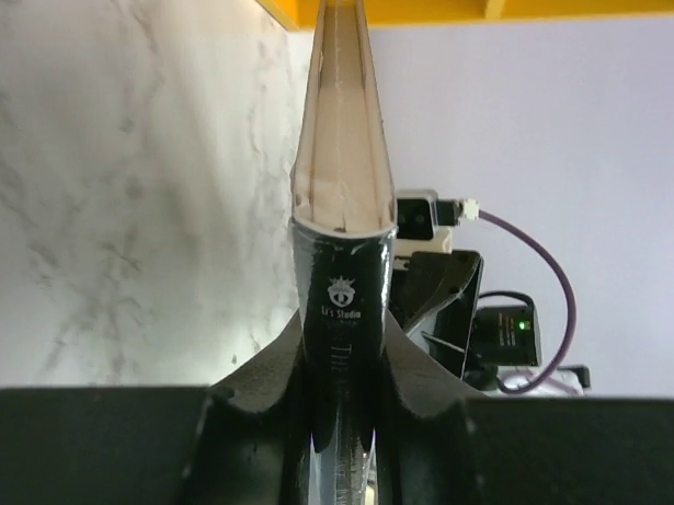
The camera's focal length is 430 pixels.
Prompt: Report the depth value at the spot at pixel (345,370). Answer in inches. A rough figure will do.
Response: 3 inches

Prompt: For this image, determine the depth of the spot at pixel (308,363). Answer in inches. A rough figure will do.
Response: 3 inches

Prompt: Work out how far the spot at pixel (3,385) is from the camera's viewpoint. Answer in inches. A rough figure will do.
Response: 6 inches

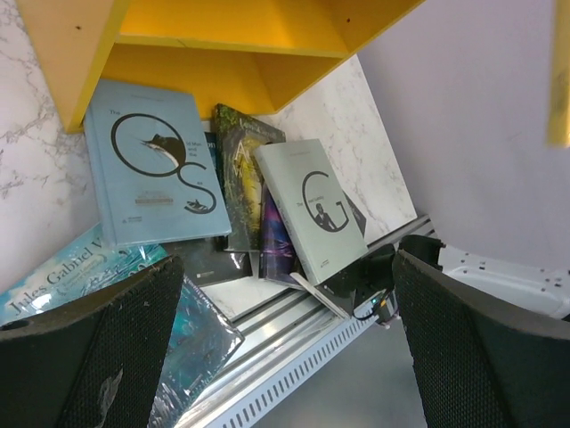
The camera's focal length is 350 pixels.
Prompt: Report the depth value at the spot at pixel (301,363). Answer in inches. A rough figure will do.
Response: 21 inches

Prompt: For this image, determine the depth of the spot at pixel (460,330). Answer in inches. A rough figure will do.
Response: 4 inches

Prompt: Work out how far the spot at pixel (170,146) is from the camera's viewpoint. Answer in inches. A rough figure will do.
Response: 17 inches

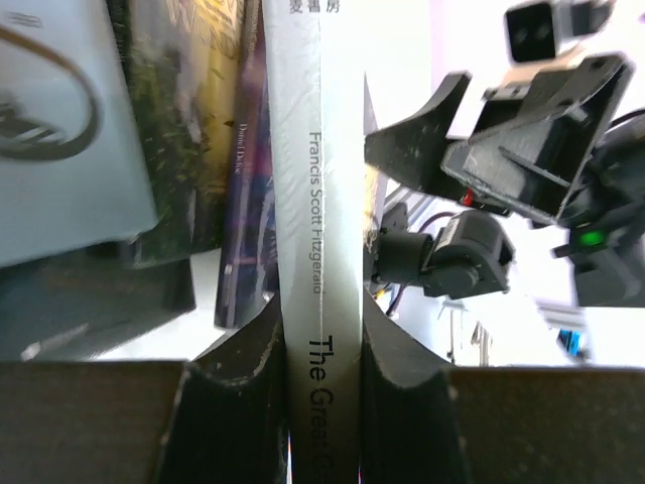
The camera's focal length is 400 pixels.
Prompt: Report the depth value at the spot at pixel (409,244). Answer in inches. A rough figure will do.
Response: 17 inches

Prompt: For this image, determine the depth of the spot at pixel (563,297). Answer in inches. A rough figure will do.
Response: 28 inches

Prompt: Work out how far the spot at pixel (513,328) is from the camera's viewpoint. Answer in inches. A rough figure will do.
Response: 16 inches

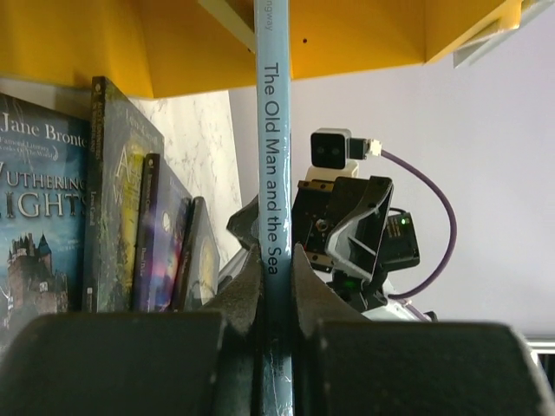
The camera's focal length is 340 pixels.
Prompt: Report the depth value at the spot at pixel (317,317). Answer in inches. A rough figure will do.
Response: 3 inches

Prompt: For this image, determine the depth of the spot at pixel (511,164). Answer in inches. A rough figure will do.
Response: 29 inches

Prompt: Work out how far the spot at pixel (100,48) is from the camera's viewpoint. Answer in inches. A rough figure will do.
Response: 13 inches

